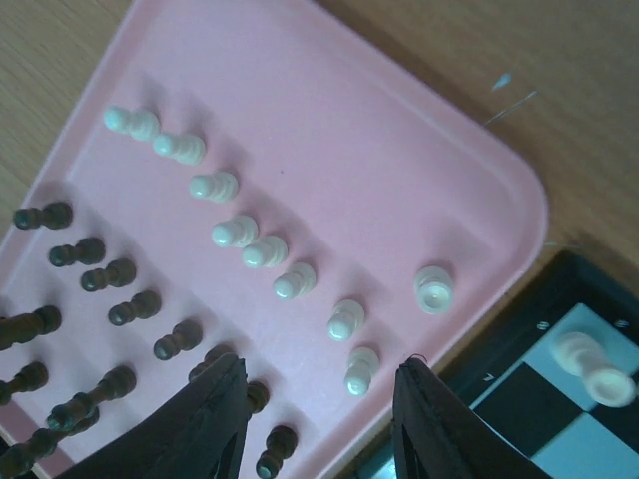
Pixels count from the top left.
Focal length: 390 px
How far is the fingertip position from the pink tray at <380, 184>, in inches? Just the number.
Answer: 4.3
